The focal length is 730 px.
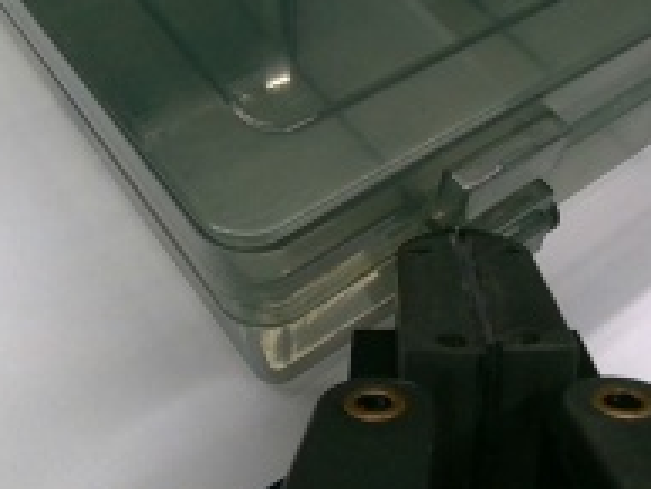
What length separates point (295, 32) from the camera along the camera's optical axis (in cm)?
15.2

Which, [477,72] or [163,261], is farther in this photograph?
[163,261]

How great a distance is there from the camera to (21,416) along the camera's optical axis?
0.12 m

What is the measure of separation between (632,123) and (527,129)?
0.149 ft

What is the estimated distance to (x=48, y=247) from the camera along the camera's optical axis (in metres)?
0.14

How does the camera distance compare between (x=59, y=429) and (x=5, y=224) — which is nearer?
(x=59, y=429)

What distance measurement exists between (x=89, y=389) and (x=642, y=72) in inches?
4.15

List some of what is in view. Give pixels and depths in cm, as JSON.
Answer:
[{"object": "latch", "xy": [500, 204], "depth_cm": 9.5}]

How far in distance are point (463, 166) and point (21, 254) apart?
0.287 feet

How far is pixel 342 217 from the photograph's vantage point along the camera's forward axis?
0.09 metres

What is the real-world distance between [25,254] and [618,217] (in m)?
0.12

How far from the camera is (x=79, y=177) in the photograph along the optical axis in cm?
15.1

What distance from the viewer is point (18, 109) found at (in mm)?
160

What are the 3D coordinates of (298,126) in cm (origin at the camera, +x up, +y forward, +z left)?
(1.5, 9.4, 0.3)

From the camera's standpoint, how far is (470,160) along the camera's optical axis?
96 millimetres

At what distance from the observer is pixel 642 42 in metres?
0.10

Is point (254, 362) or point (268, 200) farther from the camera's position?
point (254, 362)

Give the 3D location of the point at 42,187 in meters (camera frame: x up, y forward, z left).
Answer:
(0.011, 0.149, 0.054)
